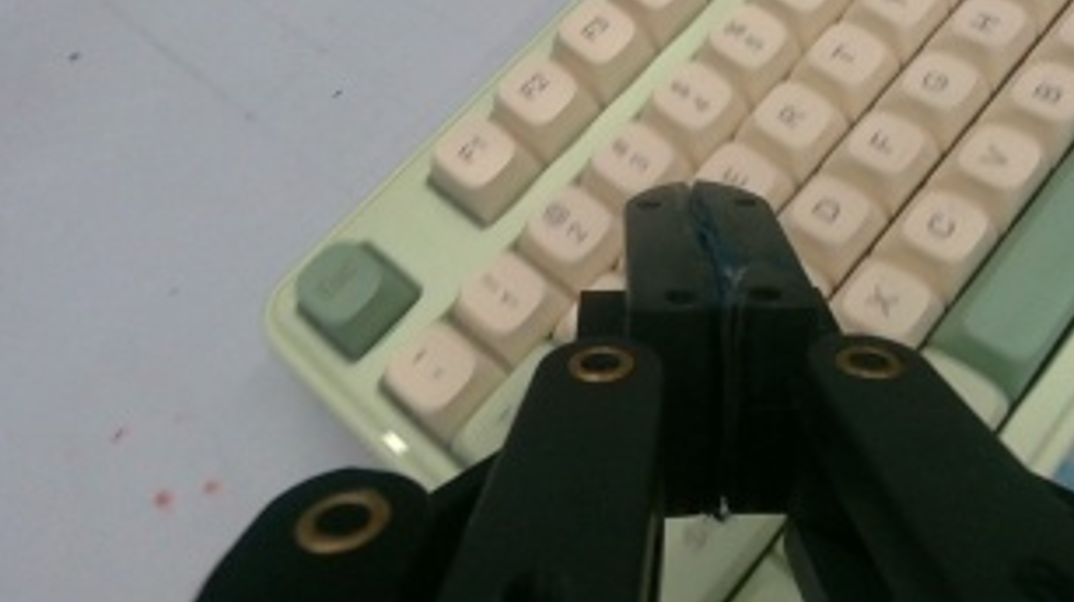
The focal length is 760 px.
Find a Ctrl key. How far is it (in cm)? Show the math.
Pixel: (355, 292)
Opposite edges: (315, 258), (387, 329)
Apparent size = sqrt((387 - 315)^2 + (329 - 258)^2) = 101 px
Actual size ≈ 2.0 cm
Distance = focal length * actual size / apparent size = 760 * 2.0 / 101 = 15.0 cm
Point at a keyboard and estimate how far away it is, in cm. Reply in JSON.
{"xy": [991, 64], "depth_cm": 15.7}
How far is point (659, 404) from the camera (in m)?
0.073
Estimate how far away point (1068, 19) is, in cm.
15.7
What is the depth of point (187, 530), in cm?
17.2
